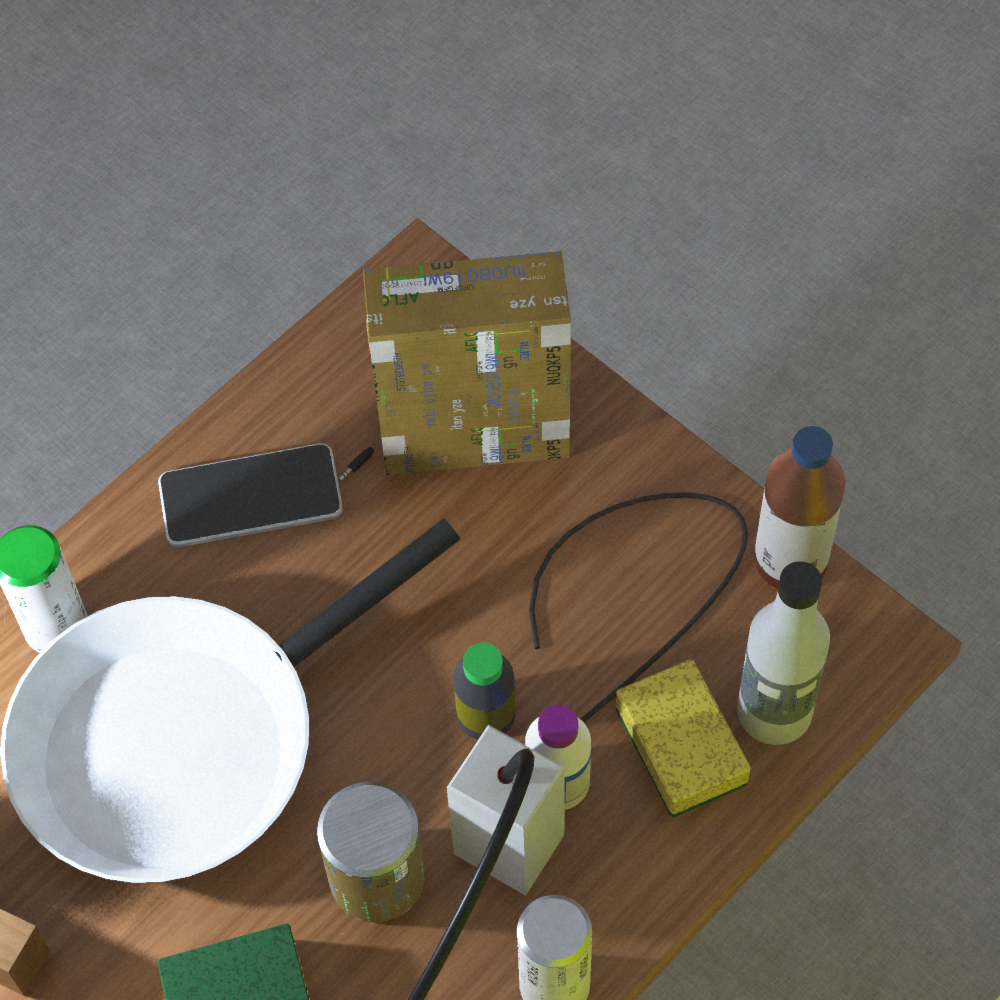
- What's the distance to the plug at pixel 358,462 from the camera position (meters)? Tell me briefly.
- 2.01 m, roughly.
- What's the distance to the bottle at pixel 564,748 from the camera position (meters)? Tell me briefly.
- 1.78 m, roughly.
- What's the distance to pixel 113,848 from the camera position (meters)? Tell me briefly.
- 1.85 m, roughly.
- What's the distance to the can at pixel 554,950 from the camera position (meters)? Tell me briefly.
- 1.67 m, roughly.
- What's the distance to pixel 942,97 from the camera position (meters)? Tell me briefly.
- 3.08 m, roughly.
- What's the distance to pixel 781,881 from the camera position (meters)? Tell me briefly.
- 2.58 m, roughly.
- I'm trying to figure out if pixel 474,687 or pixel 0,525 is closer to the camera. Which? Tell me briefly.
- Pixel 474,687, it seems.
